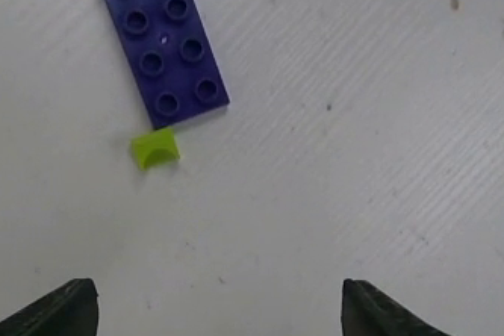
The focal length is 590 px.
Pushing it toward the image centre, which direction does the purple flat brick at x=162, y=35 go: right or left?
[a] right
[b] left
a
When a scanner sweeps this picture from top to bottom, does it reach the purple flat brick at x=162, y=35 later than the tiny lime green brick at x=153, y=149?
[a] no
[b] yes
a
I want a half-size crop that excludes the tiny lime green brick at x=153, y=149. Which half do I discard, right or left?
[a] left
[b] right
a
